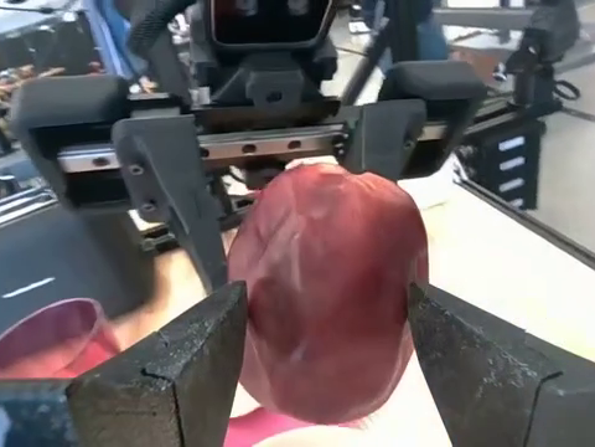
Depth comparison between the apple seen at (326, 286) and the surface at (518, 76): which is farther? It's the surface at (518, 76).
